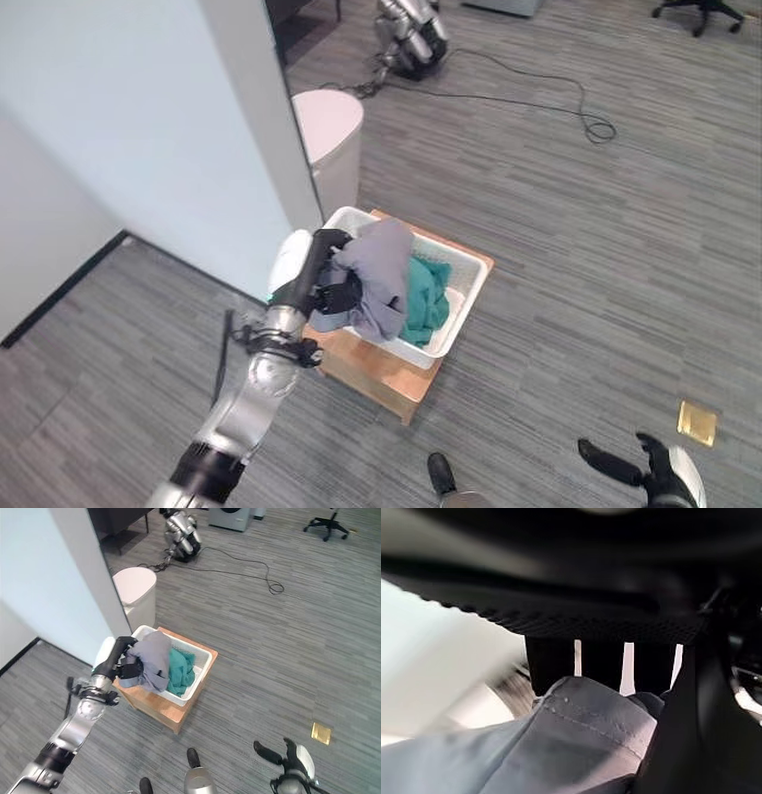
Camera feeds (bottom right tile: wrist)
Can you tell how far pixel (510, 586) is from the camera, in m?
0.068
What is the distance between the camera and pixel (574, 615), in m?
0.076
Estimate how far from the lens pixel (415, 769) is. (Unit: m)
0.119
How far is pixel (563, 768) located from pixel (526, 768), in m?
0.011
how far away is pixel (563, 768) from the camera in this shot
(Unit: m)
0.102
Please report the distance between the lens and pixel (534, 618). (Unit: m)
0.082
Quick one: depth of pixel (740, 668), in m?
0.064
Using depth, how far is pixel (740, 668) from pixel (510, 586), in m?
0.048
